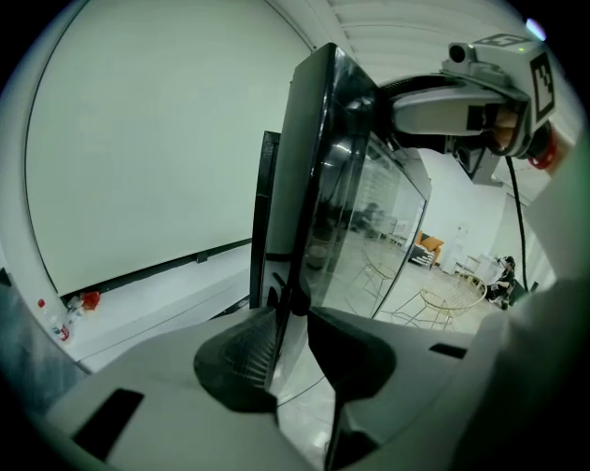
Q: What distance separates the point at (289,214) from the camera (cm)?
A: Around 8.8 centimetres.
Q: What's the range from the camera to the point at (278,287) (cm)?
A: About 10.0 centimetres from the camera.
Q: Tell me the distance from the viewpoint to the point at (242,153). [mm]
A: 832 millimetres, roughly.
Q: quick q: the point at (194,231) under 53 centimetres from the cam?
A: no
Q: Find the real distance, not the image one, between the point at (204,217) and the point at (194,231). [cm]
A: Straight line: 10.7 centimetres.
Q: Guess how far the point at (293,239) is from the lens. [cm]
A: Around 8.9 centimetres.
